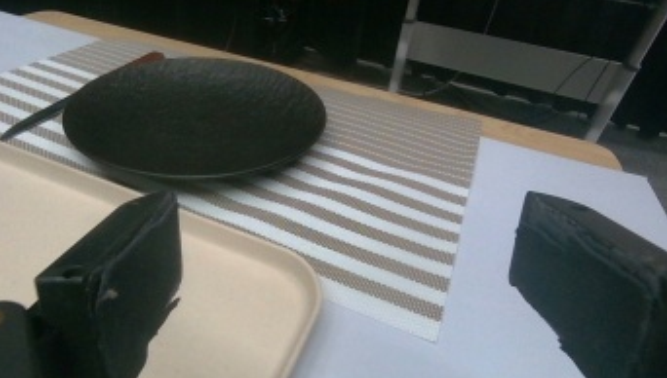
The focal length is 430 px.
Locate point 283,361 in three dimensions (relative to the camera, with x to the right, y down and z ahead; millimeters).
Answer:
(-23, 81, 196)

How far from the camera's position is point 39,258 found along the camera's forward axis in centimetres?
22.2

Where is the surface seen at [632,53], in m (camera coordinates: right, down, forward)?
(0.961, -0.437, 1.433)

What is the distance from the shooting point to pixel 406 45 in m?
1.659

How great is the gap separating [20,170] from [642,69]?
7.335ft

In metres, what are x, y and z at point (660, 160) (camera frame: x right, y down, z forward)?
(1.337, -0.116, 1.831)

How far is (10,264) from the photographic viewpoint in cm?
21.7

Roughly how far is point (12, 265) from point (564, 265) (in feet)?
0.839

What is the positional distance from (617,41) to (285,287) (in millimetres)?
1998

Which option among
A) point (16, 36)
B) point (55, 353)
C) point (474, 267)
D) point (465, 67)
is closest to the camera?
point (55, 353)

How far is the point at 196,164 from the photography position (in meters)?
0.293

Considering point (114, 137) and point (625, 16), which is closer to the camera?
point (114, 137)

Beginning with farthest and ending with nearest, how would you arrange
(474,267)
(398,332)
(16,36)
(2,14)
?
(2,14) > (16,36) > (474,267) > (398,332)

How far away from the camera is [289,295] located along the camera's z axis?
0.748 feet

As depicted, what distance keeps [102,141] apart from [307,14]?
1924mm

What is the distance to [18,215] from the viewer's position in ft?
0.805

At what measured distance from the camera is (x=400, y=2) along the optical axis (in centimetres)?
188.7

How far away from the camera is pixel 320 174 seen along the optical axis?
32.8 cm

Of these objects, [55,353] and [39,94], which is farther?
[39,94]

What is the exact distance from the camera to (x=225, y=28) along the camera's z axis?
1.572m

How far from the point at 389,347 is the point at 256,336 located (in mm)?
67

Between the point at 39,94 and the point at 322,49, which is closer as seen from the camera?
the point at 39,94

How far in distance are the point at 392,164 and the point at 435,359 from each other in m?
0.174
